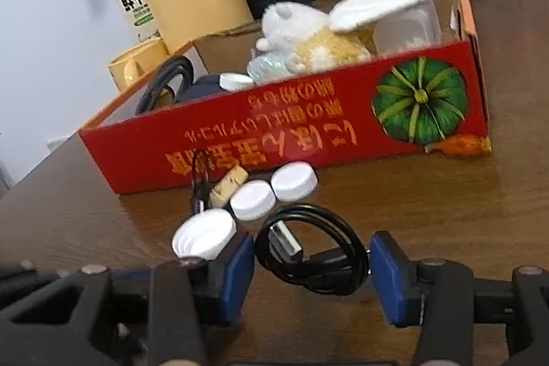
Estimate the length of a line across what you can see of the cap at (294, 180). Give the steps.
True size ~ 2.9 cm
Endpoints: (273, 190), (314, 172)
Apparent size = sqrt((314 - 273)**2 + (190 - 172)**2) = 45 px
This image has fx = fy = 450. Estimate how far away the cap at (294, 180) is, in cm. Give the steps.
Distance = focal length * true size / apparent size = 450 * 2.9 / 45 = 29.0 cm
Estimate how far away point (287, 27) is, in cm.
38.6
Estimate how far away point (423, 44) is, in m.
0.33
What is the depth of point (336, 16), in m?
0.34
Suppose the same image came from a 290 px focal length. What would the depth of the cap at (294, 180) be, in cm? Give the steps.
Distance = focal length * true size / apparent size = 290 * 2.9 / 45 = 18.7 cm
